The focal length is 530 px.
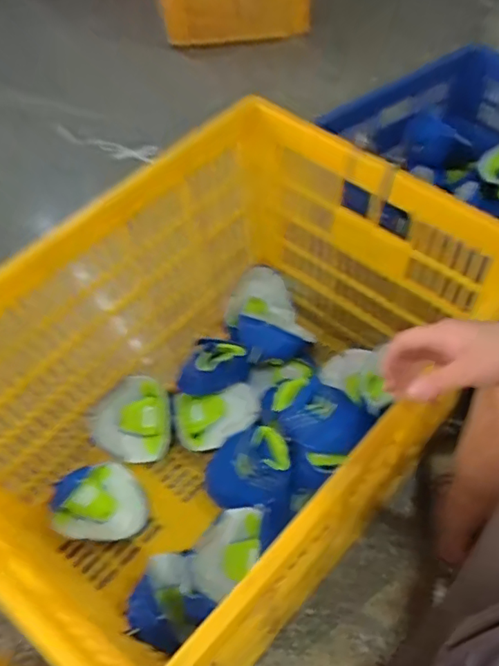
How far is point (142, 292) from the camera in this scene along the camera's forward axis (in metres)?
0.905

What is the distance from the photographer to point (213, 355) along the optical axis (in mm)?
920

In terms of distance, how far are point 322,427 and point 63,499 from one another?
0.440 m

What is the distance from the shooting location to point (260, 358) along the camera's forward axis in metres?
0.924

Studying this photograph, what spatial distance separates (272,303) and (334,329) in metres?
0.131

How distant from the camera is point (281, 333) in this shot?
0.917m

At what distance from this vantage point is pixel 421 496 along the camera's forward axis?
2.840 feet

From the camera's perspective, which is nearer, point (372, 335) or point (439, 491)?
point (439, 491)

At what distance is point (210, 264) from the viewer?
993 mm

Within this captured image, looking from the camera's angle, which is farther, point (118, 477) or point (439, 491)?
point (118, 477)

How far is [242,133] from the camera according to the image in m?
0.847

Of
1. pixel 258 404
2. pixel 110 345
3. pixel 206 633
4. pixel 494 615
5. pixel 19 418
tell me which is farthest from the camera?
pixel 258 404

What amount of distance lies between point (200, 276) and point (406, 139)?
514 millimetres

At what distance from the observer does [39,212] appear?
4.793ft

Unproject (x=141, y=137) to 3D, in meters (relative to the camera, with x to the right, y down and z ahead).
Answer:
(-0.307, -0.540, 1.757)

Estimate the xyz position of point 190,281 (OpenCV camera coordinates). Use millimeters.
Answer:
(-99, -78, 980)

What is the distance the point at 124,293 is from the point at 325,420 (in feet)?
1.203

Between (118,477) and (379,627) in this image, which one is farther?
(118,477)

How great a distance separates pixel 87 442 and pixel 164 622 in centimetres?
33.8

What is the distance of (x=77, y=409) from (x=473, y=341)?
0.650 meters

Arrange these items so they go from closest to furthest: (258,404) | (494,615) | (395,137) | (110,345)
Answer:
(494,615) → (110,345) → (258,404) → (395,137)

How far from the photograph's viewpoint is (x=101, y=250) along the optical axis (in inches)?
30.98

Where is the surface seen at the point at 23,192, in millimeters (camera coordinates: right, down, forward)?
(-534, -311, 1428)
